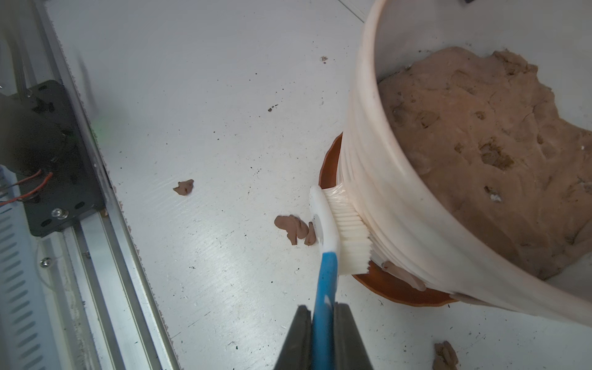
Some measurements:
Depth estimate for the point at [169, 331], please.
A: 4.3 cm B: 20.8 cm C: 9.5 cm D: 45.4 cm
B
Along the viewing direction, how far away is the white-bristled brush located at [349, 230]?
A: 11.6 cm B: 30.6 cm C: 18.8 cm
A
Which sits closer to the camera, the point at [523, 198] or the point at [170, 45], in this frame?
A: the point at [170, 45] B: the point at [523, 198]
B
Find the depth of the point at [339, 208].
A: 26.3 cm B: 54.8 cm C: 12.6 cm
C
Tell me: the point at [370, 322] or the point at [175, 154], which is nearer the camera?
A: the point at [370, 322] B: the point at [175, 154]
A
From the camera, how far is the point at [143, 133]?
A: 16.5 cm B: 42.7 cm C: 26.5 cm D: 10.2 cm
C
